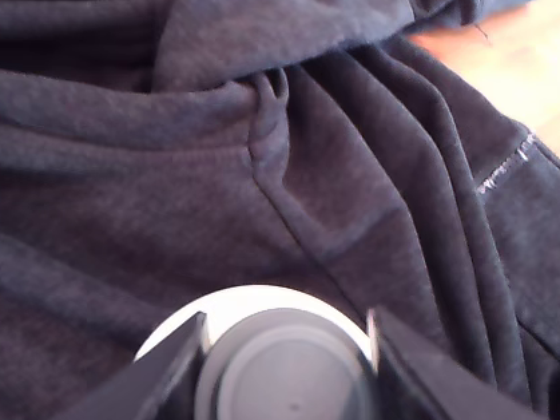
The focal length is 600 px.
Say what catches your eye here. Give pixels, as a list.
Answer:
- capsule (288, 408)

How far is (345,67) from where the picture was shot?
308 millimetres

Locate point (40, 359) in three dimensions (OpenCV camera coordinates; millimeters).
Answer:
(-92, 57, 234)

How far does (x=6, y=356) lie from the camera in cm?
23.3

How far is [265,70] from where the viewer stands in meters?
0.280

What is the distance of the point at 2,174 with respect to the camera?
254 mm

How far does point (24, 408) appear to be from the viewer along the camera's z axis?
0.225 m

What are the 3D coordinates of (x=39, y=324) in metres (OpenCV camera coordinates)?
(-0.095, 0.045, 0.240)

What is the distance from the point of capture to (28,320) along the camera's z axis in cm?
24.0

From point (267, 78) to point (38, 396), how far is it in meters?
0.166

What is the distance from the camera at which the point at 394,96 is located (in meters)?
0.323

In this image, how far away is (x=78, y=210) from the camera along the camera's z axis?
0.257 metres
